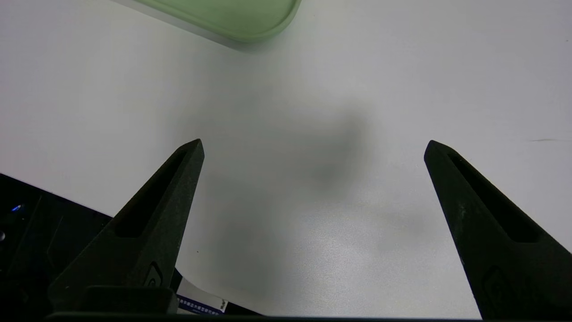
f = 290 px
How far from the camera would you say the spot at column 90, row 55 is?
199 mm.
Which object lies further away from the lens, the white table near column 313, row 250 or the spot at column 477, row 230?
The white table near column 313, row 250.
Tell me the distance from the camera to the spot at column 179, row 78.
The spot at column 179, row 78 sits about 201 mm away.
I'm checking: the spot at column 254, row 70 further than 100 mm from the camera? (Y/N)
Y
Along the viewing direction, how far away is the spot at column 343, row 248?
The camera is 202 mm from the spot at column 343, row 248.
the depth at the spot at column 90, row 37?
Approximately 199 mm.
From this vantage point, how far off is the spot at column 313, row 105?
It's roughly 203 mm from the lens.
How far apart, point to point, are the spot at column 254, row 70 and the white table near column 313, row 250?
The distance is about 132 mm.
